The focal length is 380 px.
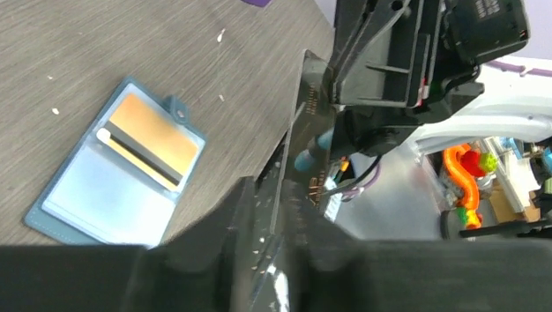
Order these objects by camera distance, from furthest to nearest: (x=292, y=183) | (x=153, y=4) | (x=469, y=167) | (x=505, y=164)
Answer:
(x=505, y=164)
(x=469, y=167)
(x=153, y=4)
(x=292, y=183)

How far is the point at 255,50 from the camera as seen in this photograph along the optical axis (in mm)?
519

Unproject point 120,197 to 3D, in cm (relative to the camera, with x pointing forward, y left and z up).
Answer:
(31.6, 12.9, -3.5)

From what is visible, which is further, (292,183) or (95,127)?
(95,127)

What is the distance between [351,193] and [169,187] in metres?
0.322

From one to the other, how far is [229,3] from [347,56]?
0.348 meters

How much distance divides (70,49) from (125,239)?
0.565 ft

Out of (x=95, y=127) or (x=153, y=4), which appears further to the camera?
(x=153, y=4)

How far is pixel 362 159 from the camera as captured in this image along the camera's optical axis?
0.654 m

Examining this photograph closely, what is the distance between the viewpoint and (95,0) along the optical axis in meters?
0.358

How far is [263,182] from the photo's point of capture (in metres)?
0.462

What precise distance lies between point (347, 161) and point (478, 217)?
0.532 meters

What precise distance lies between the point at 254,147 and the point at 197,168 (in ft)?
0.308

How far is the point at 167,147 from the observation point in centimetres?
35.9

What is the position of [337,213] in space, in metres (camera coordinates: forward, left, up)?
(0.555, -0.088, -0.083)

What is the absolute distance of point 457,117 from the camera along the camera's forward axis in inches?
17.79

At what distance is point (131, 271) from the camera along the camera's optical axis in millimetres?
33

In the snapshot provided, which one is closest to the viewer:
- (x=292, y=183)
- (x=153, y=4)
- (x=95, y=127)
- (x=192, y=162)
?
(x=292, y=183)

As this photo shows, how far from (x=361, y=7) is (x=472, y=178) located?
779 mm

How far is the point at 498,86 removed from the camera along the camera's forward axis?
0.398 metres

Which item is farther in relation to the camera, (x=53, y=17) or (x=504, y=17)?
(x=53, y=17)

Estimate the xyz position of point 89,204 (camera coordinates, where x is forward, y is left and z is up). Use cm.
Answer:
(29.6, 14.5, -3.8)

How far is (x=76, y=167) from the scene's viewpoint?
29.6 cm
